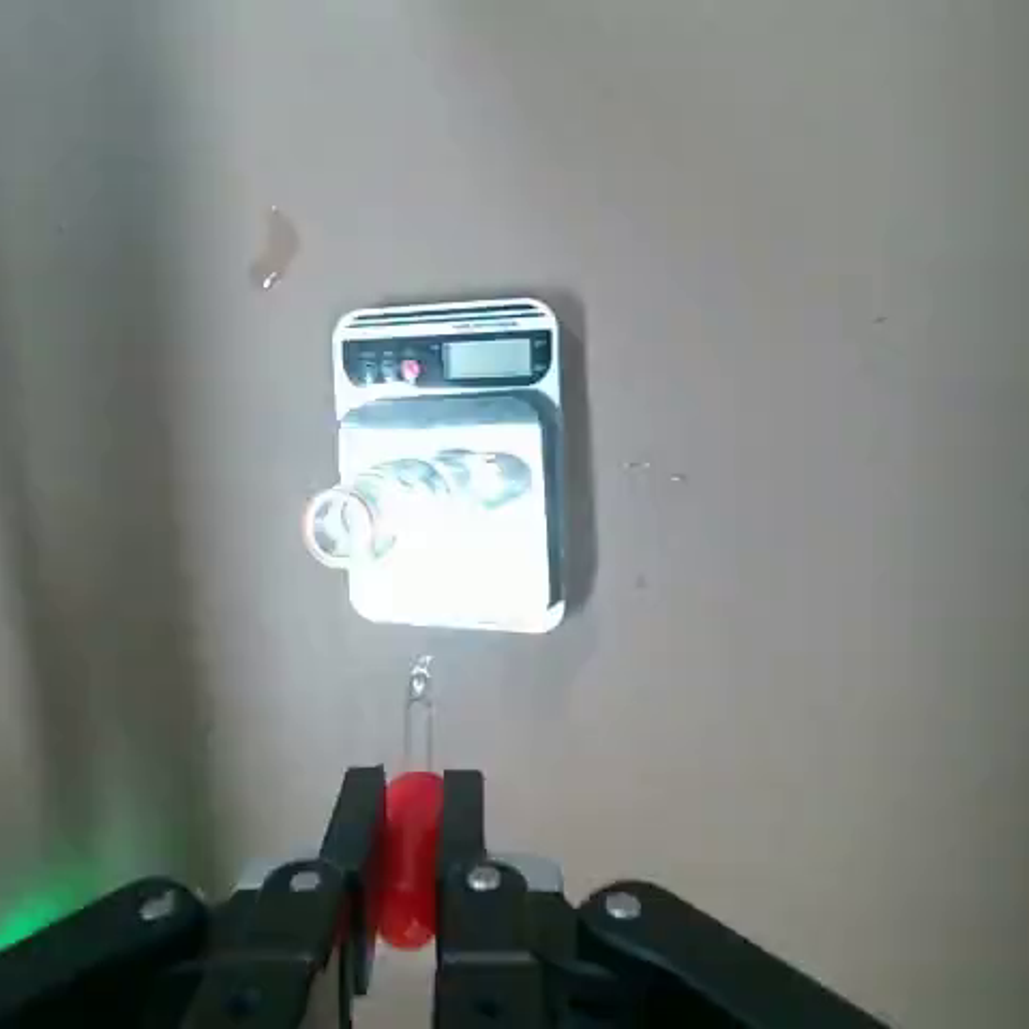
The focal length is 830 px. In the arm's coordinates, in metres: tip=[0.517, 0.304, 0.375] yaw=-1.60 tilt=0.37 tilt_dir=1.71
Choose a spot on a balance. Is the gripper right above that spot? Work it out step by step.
Balance: pixel (440, 524)
Where the gripper would land: (672, 505)
Gap right in the picture ≈ -0.138 m
Gap up in the picture ≈ -0.014 m
Picture right, in the arm's axes = (cos(yaw), sin(yaw)) = (cos(-1.60), sin(-1.60)) = (-0.029, -1.000)
Picture up, in the arm's axes = (-sin(yaw), cos(yaw)) = (1.000, -0.029)
Move = gap right × picture right + gap up × picture up = -0.138 × (-0.029, -1.000) + (-0.014) × (1.000, -0.029) = (-0.010, 0.138) m
Goal = tip + move = (0.517, 0.304) + (-0.010, 0.138) = (0.507, 0.442) m
Length of the move = √((-0.010)² + 0.138²) = 0.138 m
Lined up (within 0.02 m)? 0.138 ≥ 0.02, so no
